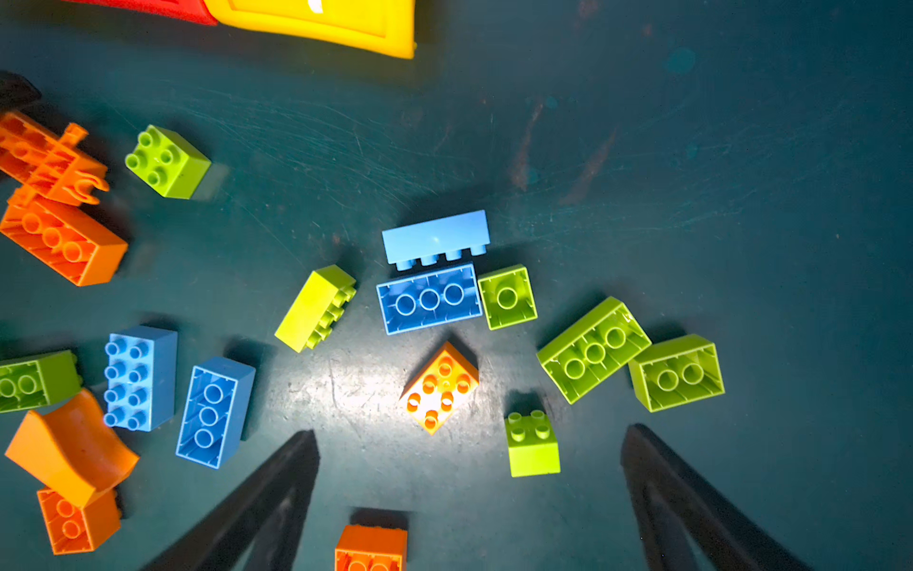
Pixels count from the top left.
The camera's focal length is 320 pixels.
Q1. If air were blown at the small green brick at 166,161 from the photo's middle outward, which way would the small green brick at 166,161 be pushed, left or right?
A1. Left

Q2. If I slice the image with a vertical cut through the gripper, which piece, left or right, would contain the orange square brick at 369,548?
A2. Left

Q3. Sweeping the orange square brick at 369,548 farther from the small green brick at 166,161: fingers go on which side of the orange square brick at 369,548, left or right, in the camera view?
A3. Left

